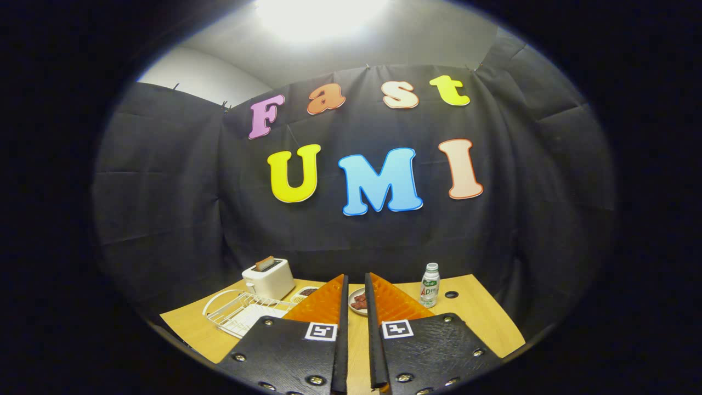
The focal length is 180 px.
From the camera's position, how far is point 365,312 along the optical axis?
1.560 ft

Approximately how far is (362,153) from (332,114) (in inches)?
11.60

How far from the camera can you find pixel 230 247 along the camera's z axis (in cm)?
94.6

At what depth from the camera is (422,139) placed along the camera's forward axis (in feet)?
2.32

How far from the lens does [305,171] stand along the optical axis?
2.698 ft

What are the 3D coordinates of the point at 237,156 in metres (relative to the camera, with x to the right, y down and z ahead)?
(-0.738, -0.346, 0.902)

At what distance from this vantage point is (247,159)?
2.907ft

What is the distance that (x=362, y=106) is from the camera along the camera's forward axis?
2.483 ft

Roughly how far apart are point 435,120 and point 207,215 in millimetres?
1404

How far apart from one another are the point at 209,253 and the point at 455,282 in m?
1.34

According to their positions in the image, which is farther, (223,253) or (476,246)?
(223,253)

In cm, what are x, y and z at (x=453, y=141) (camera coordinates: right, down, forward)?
(42.9, -31.8, 66.7)

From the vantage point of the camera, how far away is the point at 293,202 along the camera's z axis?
2.753ft

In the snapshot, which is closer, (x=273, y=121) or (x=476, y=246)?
(x=476, y=246)

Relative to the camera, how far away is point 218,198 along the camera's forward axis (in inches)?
36.69

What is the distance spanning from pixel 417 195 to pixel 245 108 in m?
1.25

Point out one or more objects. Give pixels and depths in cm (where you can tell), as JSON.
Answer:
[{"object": "wooden table", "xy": [482, 317]}, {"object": "plate", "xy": [357, 302], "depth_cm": 54.9}]

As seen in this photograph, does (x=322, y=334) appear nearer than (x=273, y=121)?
Yes
